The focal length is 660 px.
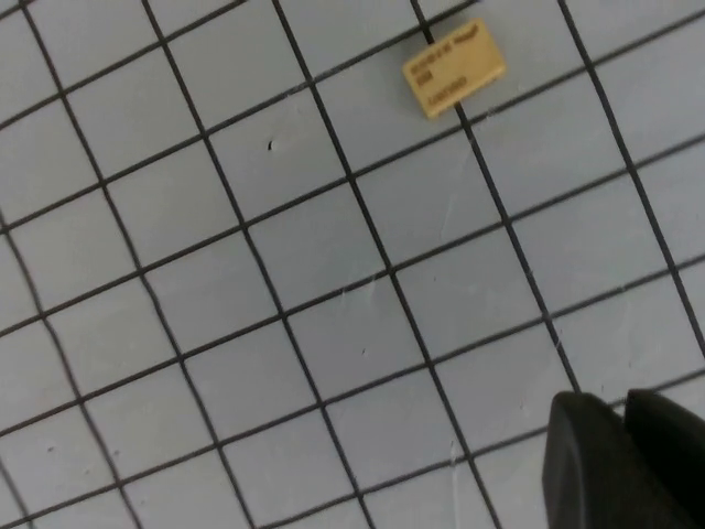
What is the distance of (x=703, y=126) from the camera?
259mm

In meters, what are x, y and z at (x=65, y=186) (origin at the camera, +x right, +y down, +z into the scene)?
(-0.127, -0.039, 0.301)

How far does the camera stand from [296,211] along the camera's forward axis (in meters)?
0.287

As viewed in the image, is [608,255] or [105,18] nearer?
[608,255]

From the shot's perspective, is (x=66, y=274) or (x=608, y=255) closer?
(x=608, y=255)

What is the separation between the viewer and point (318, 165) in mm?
284

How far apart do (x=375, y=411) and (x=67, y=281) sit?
5.94 inches

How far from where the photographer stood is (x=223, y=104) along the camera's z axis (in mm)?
288

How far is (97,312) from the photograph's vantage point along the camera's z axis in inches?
11.93

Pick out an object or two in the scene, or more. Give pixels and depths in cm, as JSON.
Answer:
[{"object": "eraser", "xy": [454, 68], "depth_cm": 26.5}]

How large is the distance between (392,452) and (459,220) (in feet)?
0.341

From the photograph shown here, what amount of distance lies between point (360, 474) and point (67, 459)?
13.7 centimetres

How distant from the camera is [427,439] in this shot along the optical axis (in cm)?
28.6

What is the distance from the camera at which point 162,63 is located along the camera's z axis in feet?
0.954

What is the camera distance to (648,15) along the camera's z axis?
26.0 cm

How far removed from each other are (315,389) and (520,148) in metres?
0.134

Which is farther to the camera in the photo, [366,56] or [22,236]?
[22,236]

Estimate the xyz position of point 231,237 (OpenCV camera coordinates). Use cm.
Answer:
(-5.1, -1.6, 29.2)
